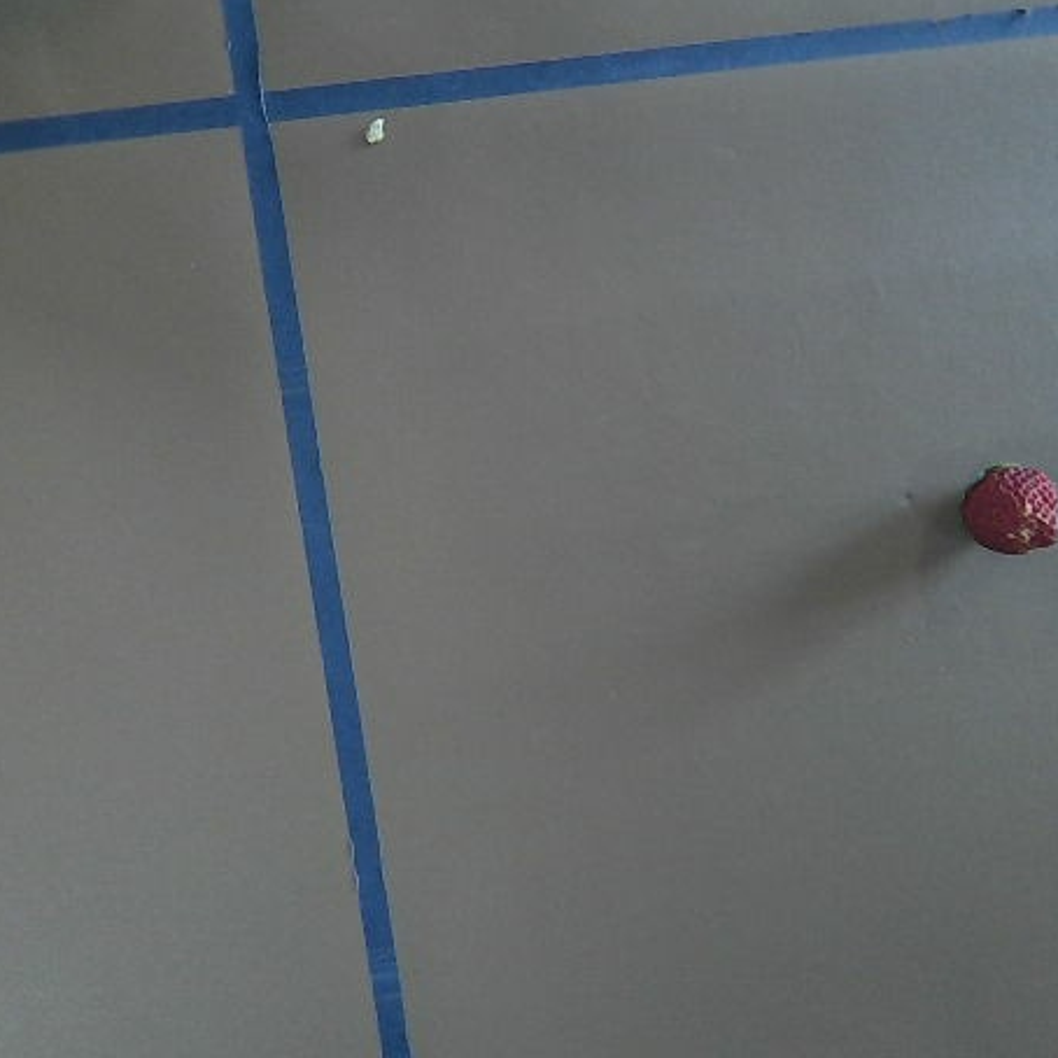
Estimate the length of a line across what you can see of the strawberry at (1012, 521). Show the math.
True size ≈ 3.0 cm
Endpoints: (1012, 464), (1012, 553)
Size in pixels = 553 - 464 = 89 px
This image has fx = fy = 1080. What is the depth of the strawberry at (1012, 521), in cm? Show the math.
Distance = focal length · true size / size in pixels = 1080 · 3.0 / 89 = 36.4 cm
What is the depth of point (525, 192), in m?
0.36
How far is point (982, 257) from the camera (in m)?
0.38
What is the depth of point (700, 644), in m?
0.38
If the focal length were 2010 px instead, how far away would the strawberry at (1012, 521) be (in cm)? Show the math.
Distance = focal length · true size / size in pixels = 2010 · 3.0 / 89 = 67.8 cm
